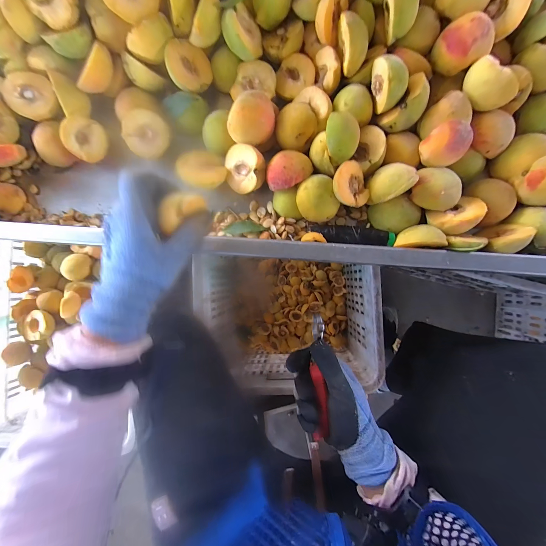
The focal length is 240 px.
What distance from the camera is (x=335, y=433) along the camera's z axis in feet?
0.884

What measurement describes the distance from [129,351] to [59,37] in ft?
1.330

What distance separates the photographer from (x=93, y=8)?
301 mm

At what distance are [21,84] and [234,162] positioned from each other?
0.313 meters

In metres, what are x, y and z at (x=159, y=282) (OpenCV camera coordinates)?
(-0.102, 0.009, 0.217)

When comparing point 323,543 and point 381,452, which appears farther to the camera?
point 381,452

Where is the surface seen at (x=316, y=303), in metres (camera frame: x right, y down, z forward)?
(0.120, 0.085, 0.663)

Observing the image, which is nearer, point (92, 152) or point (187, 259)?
point (187, 259)

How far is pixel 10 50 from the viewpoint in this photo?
1.038ft

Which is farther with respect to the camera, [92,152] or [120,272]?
[92,152]

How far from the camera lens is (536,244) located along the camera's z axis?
0.299 m

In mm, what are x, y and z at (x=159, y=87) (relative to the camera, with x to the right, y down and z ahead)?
(-163, -266, 347)

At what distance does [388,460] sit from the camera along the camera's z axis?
251 millimetres

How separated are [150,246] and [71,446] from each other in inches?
6.93

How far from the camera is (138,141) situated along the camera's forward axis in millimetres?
339

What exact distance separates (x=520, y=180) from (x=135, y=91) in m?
0.524

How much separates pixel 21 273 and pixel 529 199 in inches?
37.52

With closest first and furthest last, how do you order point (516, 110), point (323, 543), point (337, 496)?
1. point (323, 543)
2. point (337, 496)
3. point (516, 110)

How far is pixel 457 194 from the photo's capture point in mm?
296

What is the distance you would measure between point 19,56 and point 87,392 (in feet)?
1.470

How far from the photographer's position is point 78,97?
336mm

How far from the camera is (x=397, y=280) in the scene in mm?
766

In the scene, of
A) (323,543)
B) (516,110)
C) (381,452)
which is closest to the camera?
(323,543)
